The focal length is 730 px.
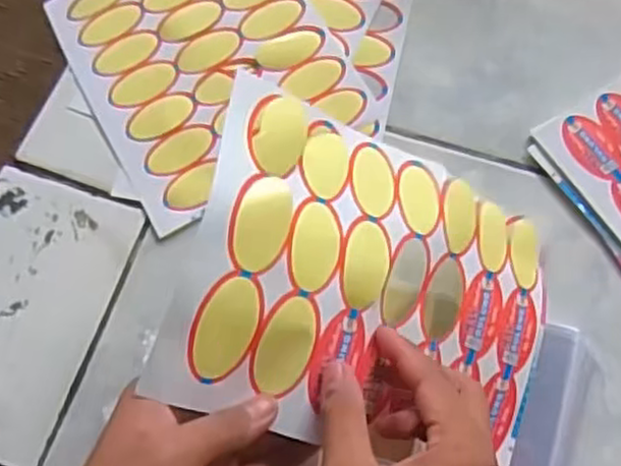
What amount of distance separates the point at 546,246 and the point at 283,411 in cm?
21.7

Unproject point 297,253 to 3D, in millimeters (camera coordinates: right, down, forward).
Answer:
(-6, 10, 358)

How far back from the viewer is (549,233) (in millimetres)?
471

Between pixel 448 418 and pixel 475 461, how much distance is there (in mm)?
22

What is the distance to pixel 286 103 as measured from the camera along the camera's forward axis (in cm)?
38.7

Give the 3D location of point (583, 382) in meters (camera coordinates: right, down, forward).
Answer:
(0.169, 0.092, 0.441)

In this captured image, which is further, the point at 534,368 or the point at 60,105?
the point at 60,105

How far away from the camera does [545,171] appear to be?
48.3 centimetres

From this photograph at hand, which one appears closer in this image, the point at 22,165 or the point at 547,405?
the point at 547,405

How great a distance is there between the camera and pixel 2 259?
0.520 metres

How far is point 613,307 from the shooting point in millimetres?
452

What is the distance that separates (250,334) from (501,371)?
162mm

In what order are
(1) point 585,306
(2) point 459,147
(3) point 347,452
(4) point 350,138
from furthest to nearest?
1. (2) point 459,147
2. (1) point 585,306
3. (4) point 350,138
4. (3) point 347,452

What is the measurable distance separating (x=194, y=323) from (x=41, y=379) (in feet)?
0.652

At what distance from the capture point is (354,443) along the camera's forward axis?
1.066 feet

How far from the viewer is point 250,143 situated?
36.8cm

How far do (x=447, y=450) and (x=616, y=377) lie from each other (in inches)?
7.06

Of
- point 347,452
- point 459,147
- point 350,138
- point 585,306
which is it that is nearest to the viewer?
point 347,452

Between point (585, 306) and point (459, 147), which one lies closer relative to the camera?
point (585, 306)

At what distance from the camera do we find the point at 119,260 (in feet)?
1.674

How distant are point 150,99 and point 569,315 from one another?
329 millimetres

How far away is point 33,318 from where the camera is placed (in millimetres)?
507

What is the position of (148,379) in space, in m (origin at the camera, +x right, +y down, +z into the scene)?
(-0.071, 0.064, 0.339)
